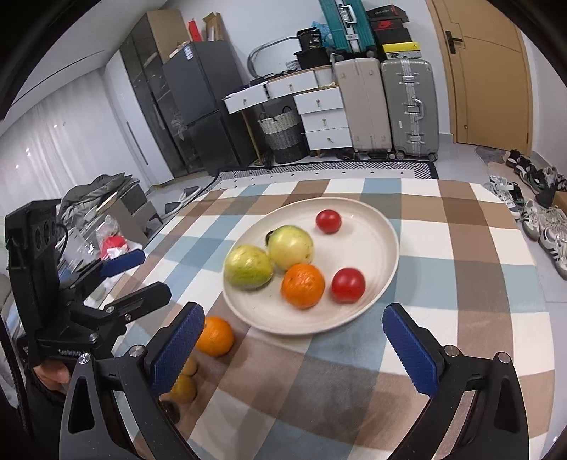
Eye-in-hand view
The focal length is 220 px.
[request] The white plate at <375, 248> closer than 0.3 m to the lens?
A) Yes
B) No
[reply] A)
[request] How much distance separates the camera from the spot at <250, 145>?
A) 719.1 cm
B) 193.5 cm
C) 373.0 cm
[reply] B)
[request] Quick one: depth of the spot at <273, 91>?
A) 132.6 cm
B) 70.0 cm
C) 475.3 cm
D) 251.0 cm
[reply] A)
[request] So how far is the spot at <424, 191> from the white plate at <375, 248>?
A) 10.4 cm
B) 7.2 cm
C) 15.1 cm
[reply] C)
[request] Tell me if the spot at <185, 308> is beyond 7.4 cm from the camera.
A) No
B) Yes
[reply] B)
